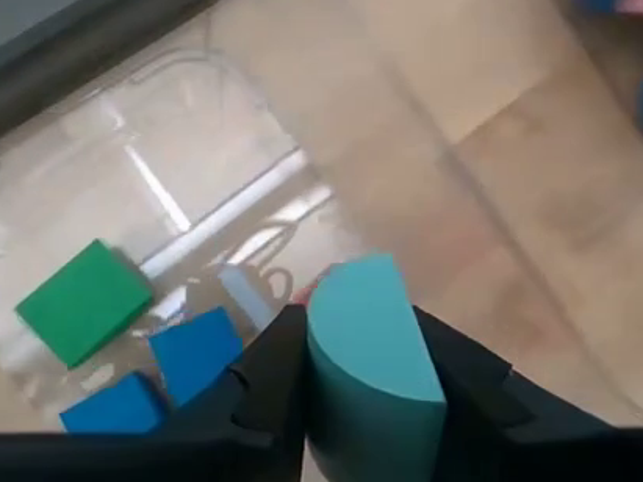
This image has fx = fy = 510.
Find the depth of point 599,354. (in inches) 9.5 in.
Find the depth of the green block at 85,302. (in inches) 7.1 in.
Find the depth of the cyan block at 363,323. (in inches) 3.5 in.
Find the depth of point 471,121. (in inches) 9.5 in.
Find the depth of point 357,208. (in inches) 8.9 in.
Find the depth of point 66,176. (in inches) 8.0 in.
